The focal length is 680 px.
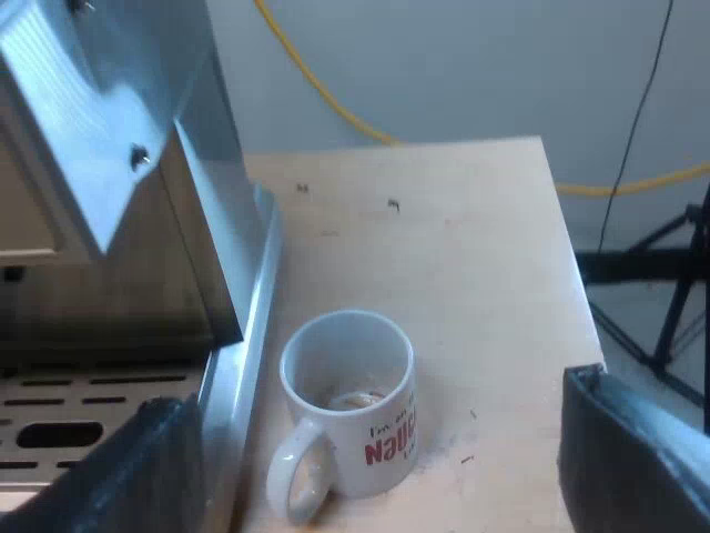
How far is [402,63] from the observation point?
1.322 m

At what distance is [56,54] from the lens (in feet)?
0.877

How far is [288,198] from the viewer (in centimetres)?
68.9

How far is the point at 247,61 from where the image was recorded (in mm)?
1341

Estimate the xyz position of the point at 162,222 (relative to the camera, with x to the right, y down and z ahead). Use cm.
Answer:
(-12.3, -3.4, 41.4)

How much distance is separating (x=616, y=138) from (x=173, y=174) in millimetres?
1222

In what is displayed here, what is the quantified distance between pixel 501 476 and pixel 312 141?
3.669ft

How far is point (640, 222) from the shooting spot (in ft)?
5.159

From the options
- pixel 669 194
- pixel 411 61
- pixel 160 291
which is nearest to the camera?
pixel 160 291

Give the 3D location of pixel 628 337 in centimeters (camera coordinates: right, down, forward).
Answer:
(58.6, 12.9, 151.9)

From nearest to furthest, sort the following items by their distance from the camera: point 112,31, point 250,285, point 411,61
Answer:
point 112,31, point 250,285, point 411,61

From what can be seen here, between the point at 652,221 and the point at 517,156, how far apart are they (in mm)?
996

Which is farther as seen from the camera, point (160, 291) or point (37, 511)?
point (160, 291)

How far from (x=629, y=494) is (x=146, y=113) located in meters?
0.319

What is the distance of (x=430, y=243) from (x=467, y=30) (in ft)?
2.578

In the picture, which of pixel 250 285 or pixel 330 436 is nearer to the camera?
pixel 330 436

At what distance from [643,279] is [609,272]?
0.086 meters

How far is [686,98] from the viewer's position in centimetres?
134.4

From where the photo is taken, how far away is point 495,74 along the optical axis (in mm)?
1329

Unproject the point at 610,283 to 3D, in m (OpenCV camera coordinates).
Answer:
(0.606, 0.011, 1.683)

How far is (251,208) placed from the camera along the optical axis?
549mm

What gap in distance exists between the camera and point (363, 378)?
0.475 metres
